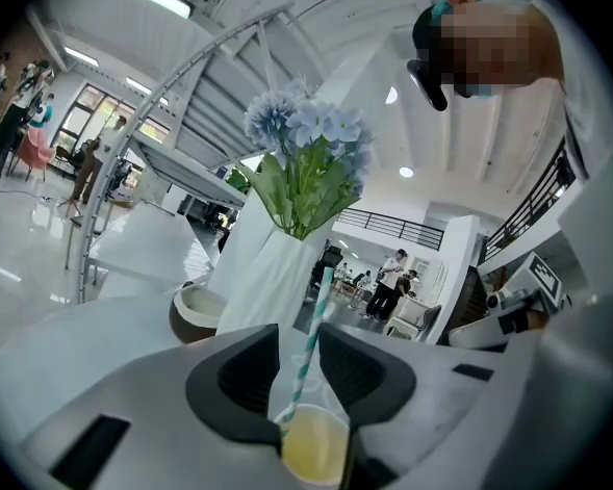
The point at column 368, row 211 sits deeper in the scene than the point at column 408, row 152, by 1.6 metres.
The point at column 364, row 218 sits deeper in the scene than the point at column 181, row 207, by 2.9 metres.
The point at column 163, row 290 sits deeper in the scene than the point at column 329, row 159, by 0.3 metres.
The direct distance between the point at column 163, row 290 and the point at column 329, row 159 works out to 0.6 metres.
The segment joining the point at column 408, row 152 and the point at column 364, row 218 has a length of 3.0 metres.
